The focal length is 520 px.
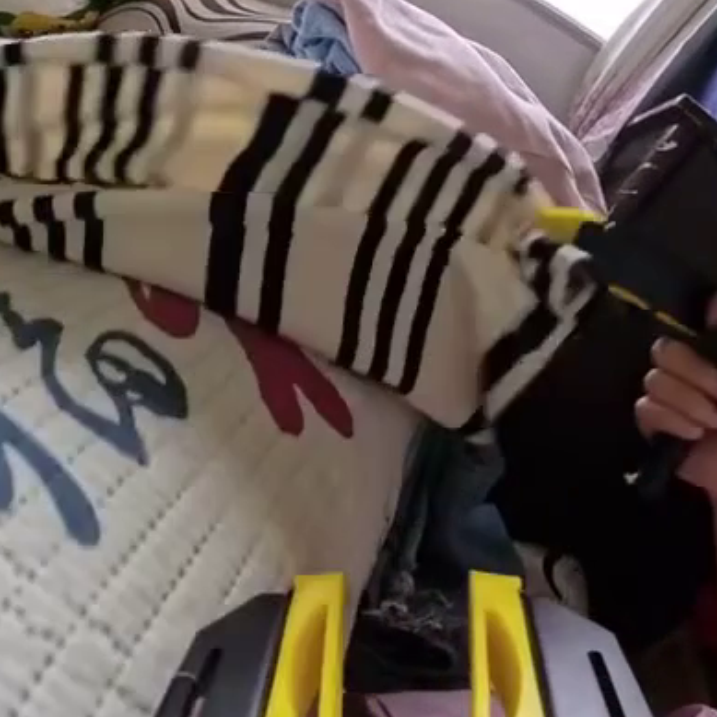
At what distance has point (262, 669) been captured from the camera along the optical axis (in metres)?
0.078

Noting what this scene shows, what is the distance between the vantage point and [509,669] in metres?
0.078

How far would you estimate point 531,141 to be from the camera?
18.80 inches

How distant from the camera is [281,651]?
0.084 m

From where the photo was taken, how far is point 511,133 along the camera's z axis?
47.1cm

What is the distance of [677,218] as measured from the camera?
68.8 centimetres

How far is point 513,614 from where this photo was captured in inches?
3.51

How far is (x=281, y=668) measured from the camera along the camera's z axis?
0.079 metres

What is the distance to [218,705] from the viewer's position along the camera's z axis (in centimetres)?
7.1
